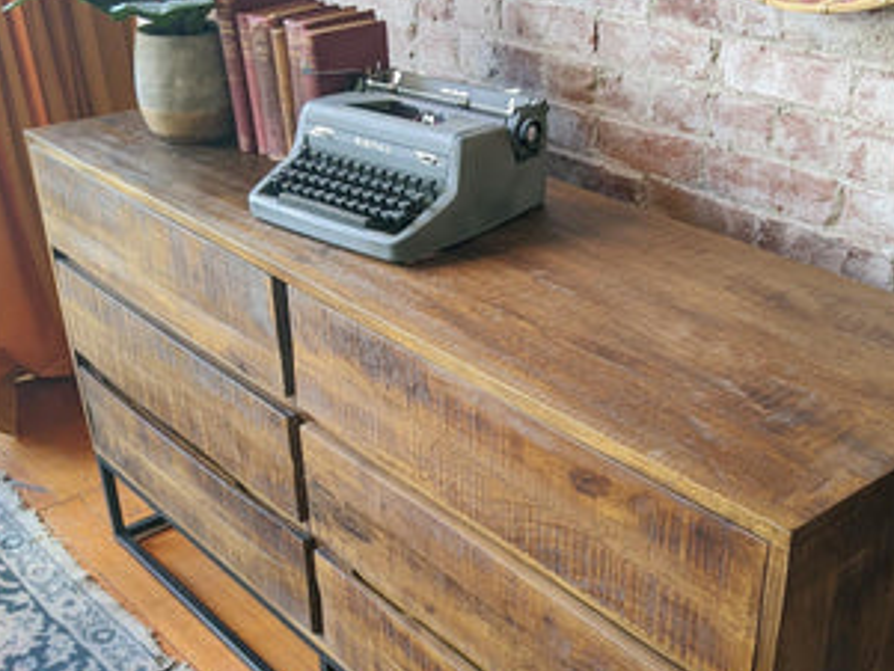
### i need the depth for the drawer at (x=542, y=494)
5.2 feet

### the camera and the ceramic planter pot at (x=182, y=87) less than 5 feet apart? True or false?
false

### How far into the scene is the typewriter at (x=408, y=164), counting from the camera?
6.0 feet

### How far away does the typewriter keyboard at (x=354, y=191) sit from the point where this was shot?
6.1 feet

### How far into the scene is point (x=889, y=209), counting from the camera?
5.9 feet

### Work out how far point (x=886, y=253) is from the camera's viewpoint.
6.0 feet

### Next, the distance between the drawer at (x=542, y=494) and point (x=435, y=571).
0.7 feet

### Report the depth value at point (x=369, y=250).
5.9 feet

